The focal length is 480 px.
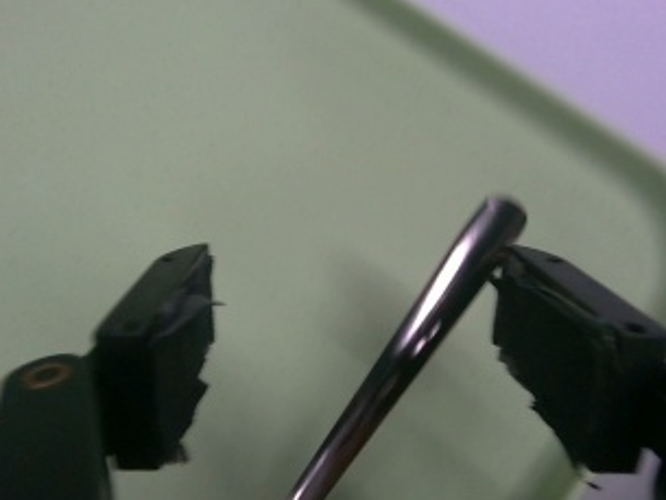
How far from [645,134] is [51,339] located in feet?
0.692

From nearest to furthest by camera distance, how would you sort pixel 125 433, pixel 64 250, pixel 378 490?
pixel 125 433 → pixel 378 490 → pixel 64 250

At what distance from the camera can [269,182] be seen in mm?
161

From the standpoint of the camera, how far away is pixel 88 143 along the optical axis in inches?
6.59

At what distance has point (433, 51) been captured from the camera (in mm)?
170

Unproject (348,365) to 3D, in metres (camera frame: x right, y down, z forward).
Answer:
(0.005, 0.035, 0.144)

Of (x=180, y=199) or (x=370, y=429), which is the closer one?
(x=370, y=429)

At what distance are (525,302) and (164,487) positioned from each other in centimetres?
11.4

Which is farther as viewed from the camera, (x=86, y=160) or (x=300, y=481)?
(x=86, y=160)

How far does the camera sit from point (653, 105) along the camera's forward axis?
0.559 ft

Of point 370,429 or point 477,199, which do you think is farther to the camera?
point 477,199

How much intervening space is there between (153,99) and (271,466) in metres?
0.132

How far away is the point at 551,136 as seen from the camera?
0.529 feet

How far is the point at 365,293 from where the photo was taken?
15.0 centimetres

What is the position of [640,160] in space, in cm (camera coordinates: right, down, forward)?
(9.5, -2.8, 14.9)

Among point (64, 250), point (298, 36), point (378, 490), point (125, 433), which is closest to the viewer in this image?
point (125, 433)

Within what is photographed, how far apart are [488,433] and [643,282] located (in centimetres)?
6.7

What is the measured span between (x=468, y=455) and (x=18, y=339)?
0.144 metres

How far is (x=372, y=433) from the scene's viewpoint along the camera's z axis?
13.7cm

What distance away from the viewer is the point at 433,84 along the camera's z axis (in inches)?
6.68

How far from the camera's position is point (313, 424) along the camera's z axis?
0.139m

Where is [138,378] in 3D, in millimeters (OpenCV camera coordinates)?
(-27, 18, 66)

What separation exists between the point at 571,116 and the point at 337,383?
11.3cm
